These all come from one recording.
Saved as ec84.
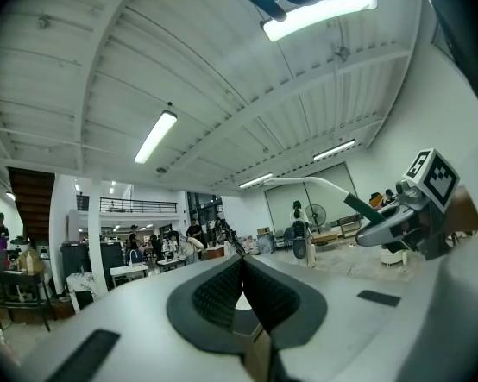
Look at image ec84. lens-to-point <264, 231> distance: 487 centimetres
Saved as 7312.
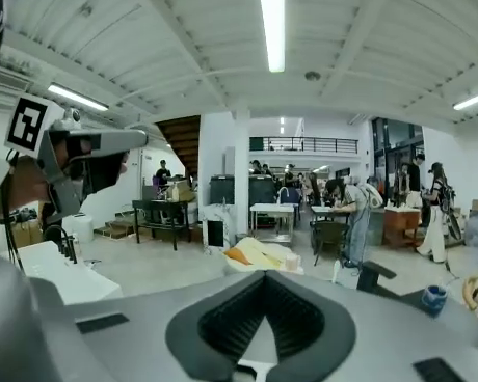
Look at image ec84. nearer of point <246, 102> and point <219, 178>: Point <246, 102>
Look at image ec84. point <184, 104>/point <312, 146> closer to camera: Point <184, 104>
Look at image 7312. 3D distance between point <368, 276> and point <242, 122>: 283 centimetres
